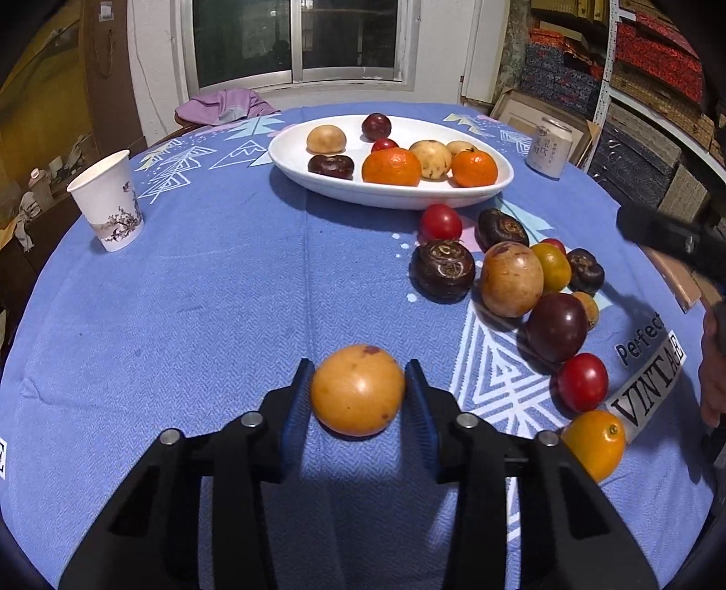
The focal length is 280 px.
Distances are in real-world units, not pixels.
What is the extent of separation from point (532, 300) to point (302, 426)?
0.130 metres

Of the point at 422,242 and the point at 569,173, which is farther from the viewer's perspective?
the point at 569,173

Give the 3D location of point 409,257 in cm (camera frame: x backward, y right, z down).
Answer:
(-18.9, 3.5, -2.9)

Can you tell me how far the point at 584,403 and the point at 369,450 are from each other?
0.112m

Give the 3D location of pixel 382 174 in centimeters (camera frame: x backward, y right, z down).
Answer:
(-19.1, 1.8, -9.1)

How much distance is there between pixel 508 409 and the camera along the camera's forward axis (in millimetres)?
120

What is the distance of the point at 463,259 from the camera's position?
15.7 cm

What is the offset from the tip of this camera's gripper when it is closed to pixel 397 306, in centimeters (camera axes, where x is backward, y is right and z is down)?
(-3.1, 2.3, -3.1)

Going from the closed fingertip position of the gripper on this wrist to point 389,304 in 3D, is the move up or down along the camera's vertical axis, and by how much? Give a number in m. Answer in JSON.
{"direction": "up", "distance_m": 0.032}

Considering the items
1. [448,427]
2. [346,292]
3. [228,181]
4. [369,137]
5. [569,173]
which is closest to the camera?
[448,427]

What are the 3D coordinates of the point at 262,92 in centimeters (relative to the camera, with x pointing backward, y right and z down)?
(-100.0, -45.6, -98.3)

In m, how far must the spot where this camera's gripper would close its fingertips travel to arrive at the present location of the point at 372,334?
0.025

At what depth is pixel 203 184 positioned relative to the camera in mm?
268

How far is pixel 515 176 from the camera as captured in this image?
0.311 meters

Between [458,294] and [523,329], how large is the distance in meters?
0.049

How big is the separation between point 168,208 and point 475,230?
0.306 meters

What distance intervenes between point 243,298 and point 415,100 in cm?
151.9

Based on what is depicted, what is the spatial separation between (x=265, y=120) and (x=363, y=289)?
460 mm

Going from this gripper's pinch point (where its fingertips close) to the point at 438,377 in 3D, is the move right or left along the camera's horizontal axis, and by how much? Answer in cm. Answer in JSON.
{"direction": "right", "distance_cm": 4.0}

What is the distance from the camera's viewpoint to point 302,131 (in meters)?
0.296

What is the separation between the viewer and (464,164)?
0.221 meters

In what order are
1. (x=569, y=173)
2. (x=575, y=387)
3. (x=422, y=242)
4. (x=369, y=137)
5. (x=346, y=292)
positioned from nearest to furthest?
1. (x=575, y=387)
2. (x=346, y=292)
3. (x=422, y=242)
4. (x=369, y=137)
5. (x=569, y=173)

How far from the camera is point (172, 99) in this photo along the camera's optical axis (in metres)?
0.826

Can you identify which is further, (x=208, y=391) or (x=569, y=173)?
(x=569, y=173)

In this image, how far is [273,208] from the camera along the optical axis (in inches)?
8.87

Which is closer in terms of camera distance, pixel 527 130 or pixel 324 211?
pixel 324 211

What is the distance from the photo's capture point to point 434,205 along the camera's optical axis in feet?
0.611
